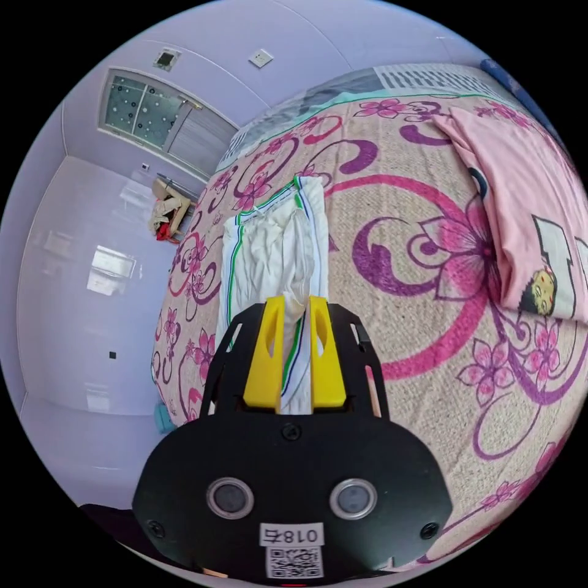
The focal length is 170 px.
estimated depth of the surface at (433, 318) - 5.4 inches
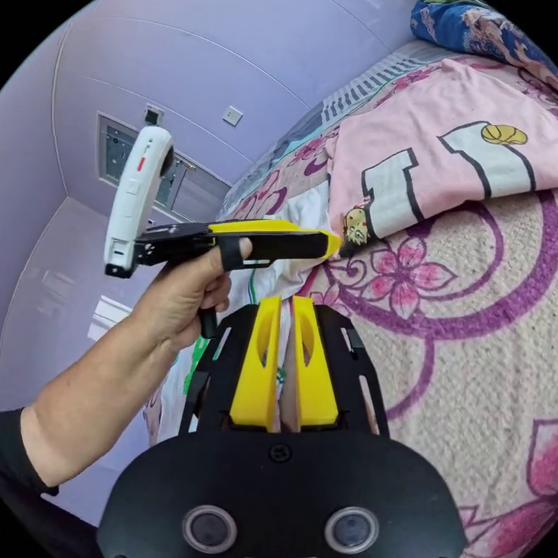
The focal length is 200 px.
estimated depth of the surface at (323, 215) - 8.2 inches
